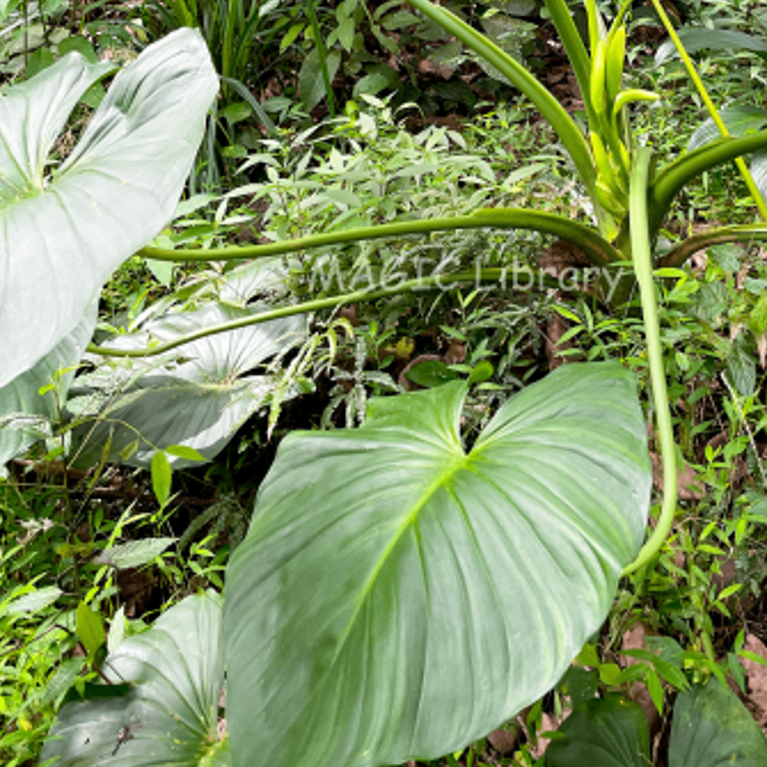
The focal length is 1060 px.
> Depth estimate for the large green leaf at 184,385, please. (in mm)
1445 mm.
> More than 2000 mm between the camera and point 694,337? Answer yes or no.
No.
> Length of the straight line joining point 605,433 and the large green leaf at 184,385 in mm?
662 mm.
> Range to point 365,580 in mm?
943 mm.
